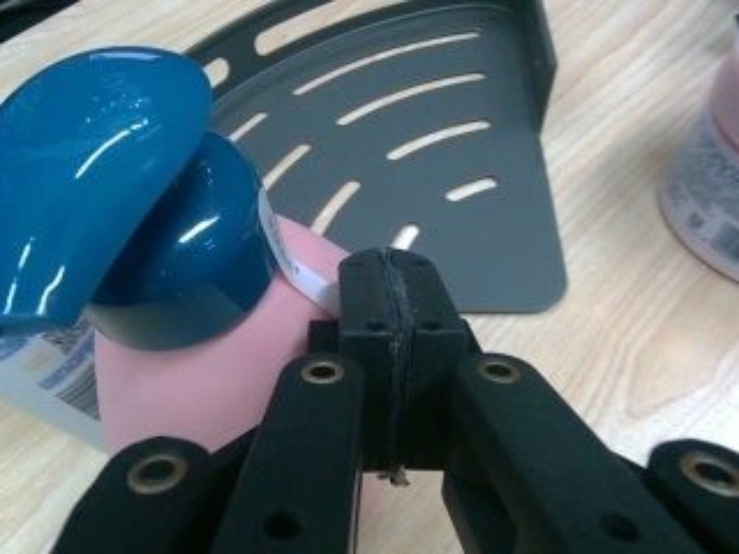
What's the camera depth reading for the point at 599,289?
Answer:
208mm
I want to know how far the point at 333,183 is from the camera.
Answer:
251mm
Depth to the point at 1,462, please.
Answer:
188mm
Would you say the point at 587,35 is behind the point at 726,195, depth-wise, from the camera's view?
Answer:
Yep
